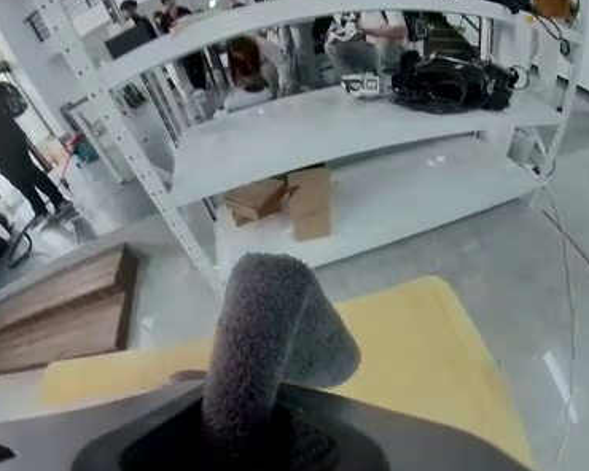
From where the camera sits, does the surface at (x=285, y=301) lie nearer than the surface at (x=386, y=358)? Reply YES or NO.
=> YES.
How distant is the surface at (x=152, y=137) from the grey cloth seen at (x=268, y=322)? Tell me briefly.
=> roughly 3128 mm
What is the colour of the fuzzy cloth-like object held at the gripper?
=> The fuzzy cloth-like object is grey.
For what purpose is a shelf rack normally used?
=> Storing and organising items
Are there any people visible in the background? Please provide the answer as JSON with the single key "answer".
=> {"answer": "yes"}
Which one is more in the foreground, the yellow mat seen at (x=430, y=344) or the grey cloth seen at (x=268, y=322)? Tell me briefly.
=> The grey cloth is nearer the lens.
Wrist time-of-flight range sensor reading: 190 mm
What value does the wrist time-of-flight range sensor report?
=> 190 mm
The surface at (x=409, y=336) or the cardboard box seen at (x=309, y=204): which one is farther away from the camera? Tell me briefly.
=> The cardboard box seen at (x=309, y=204), I'd say.
